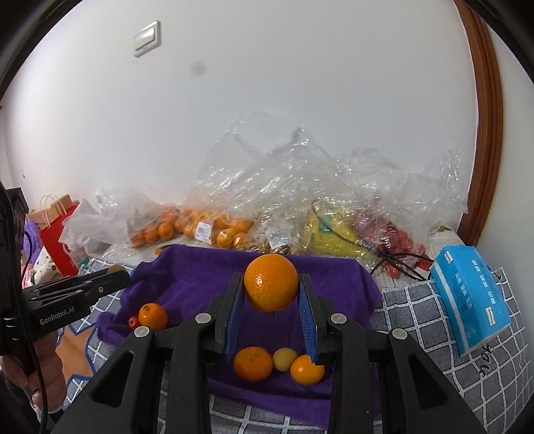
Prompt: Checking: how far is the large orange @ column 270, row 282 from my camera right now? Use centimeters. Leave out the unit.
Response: 10.2

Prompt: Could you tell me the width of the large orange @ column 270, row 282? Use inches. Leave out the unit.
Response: 1.2

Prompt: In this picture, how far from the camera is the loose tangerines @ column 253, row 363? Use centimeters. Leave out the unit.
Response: 17.6

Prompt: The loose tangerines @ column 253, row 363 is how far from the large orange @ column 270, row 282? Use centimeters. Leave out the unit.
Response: 13.4

